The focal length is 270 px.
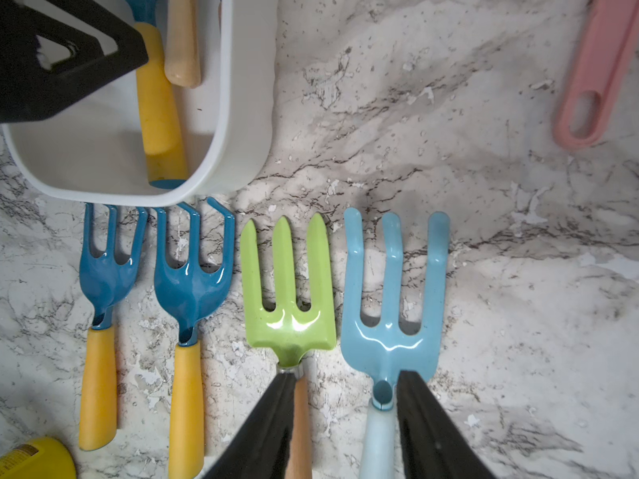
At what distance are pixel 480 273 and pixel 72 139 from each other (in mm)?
288

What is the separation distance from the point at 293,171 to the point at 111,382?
0.24 metres

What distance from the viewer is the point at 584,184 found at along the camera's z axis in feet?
0.45

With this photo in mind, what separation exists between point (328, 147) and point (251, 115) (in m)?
0.05

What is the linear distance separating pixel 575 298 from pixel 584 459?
0.296 feet

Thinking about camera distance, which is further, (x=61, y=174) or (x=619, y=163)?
(x=61, y=174)

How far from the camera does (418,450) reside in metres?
0.07

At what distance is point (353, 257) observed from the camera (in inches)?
7.03

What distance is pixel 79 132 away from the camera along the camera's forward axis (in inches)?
8.17

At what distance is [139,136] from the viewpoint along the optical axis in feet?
0.75

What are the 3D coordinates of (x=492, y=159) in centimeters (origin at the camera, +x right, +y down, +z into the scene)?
(10.3, -4.4, 15.1)

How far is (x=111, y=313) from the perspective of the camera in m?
0.25

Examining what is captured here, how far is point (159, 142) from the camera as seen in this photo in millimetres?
189

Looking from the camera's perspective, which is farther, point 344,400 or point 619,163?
point 344,400

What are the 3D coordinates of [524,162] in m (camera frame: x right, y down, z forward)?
(0.119, -0.042, 0.145)

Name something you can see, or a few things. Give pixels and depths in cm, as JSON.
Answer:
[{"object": "lime rake", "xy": [290, 298], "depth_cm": 19.2}, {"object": "light blue rake", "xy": [394, 316], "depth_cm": 17.0}, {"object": "pink brush", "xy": [594, 82], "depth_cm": 12.9}]

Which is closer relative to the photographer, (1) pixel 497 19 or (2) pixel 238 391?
(1) pixel 497 19

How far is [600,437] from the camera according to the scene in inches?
5.65
